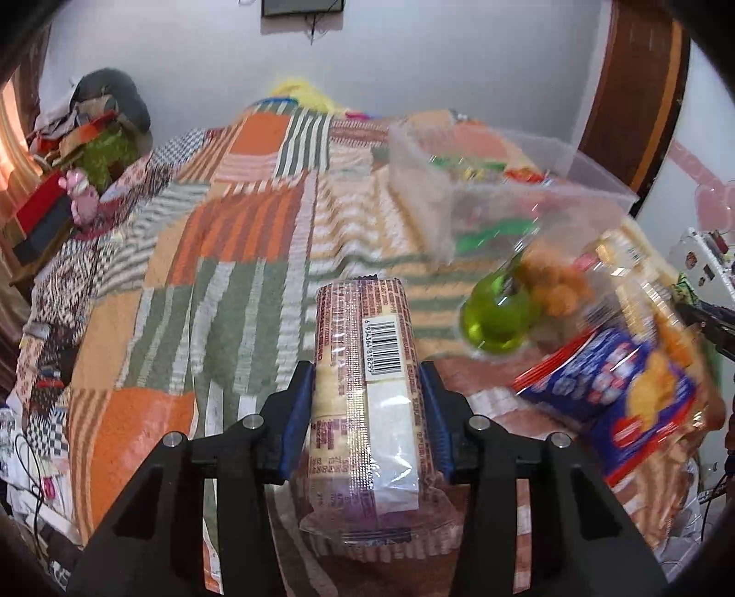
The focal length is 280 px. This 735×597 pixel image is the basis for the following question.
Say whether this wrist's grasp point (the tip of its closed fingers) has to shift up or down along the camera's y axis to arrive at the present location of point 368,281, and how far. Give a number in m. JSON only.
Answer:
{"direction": "up", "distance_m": 0.042}

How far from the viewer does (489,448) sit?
63 mm

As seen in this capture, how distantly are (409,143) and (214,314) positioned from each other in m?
0.217

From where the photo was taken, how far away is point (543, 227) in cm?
21.8

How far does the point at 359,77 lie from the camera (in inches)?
46.36

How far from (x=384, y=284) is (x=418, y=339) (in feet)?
0.192

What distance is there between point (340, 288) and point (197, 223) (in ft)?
0.897

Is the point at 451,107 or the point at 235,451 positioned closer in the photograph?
the point at 235,451

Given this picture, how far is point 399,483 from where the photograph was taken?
0.073 m

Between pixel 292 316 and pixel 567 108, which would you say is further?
pixel 567 108

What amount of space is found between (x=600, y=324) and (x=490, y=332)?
0.258 feet

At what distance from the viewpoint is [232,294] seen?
8.57 inches

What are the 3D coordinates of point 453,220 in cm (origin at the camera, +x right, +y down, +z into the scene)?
(6.1, -5.4, 18.9)

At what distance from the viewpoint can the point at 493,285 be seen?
0.515 feet

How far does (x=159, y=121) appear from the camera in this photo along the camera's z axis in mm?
1023

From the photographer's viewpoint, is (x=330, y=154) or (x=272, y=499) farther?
(x=330, y=154)

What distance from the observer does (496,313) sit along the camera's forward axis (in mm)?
154

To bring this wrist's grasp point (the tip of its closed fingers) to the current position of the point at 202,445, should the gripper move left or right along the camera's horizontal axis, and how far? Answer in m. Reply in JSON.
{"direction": "left", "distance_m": 0.048}

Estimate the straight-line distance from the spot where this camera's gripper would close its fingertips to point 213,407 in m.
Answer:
0.097

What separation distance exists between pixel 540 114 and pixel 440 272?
6.946 ft

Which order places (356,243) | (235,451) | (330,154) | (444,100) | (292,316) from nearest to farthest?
(235,451), (292,316), (356,243), (330,154), (444,100)

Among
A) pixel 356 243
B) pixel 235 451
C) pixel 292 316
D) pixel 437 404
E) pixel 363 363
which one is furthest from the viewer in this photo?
pixel 356 243

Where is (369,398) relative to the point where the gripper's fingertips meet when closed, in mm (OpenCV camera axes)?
(1, 1, -35)

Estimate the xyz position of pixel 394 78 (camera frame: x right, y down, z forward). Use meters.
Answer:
(0.146, -1.203, 1.205)

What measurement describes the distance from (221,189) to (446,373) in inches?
18.89

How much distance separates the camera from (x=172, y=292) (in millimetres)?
245

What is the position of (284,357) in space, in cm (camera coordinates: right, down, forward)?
(-5.8, 4.2, 18.8)
